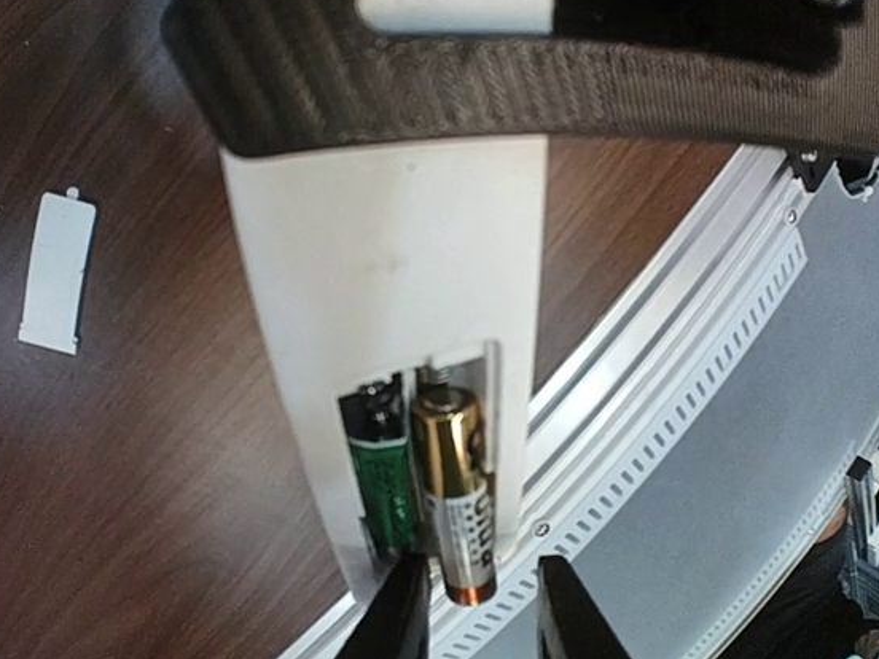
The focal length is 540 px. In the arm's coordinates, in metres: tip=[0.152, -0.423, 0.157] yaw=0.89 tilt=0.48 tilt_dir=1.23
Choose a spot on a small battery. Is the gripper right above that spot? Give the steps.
Small battery: pixel (448, 417)
Spot straight below the gripper: (483, 577)
Error right in the picture: about -0.008 m
Error up in the picture: about 0.040 m
Picture right, in the arm's axes = (cos(yaw), sin(yaw)) = (cos(0.89), sin(0.89)) = (0.629, 0.777)
Picture up, in the arm's axes = (-sin(yaw), cos(yaw)) = (-0.777, 0.629)
Move = error right * picture right + error up * picture up = -0.008 * (0.629, 0.777) + 0.040 * (-0.777, 0.629) = (-0.036, 0.019) m
New position = tip + move = (0.152, -0.423) + (-0.036, 0.019) = (0.116, -0.404) m
Distance to move = sqrt((-0.036)^2 + 0.019^2) = 0.041 m
Lined up (within 0.02 m)? 0.041 >= 0.02, so no
